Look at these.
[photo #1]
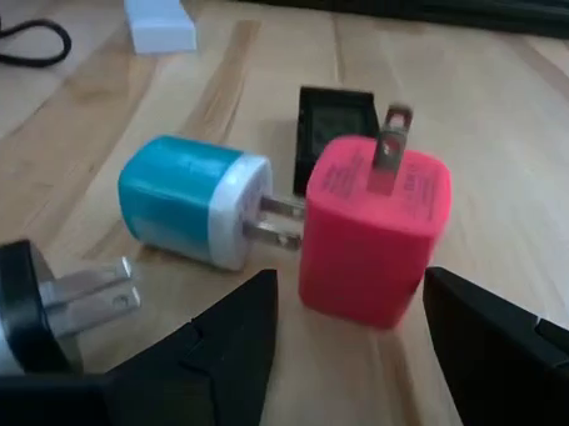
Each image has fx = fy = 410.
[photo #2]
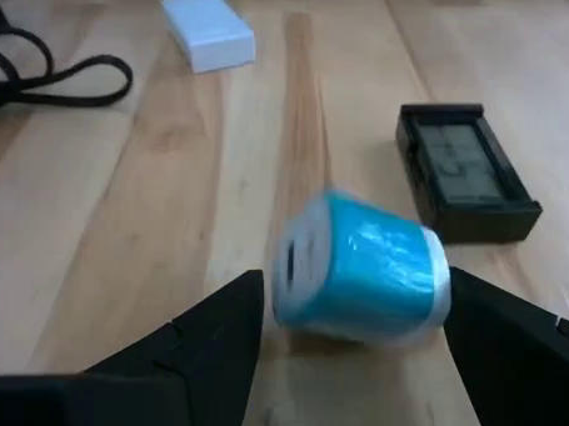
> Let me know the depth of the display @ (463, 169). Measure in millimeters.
144
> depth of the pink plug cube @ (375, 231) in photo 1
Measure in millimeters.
89
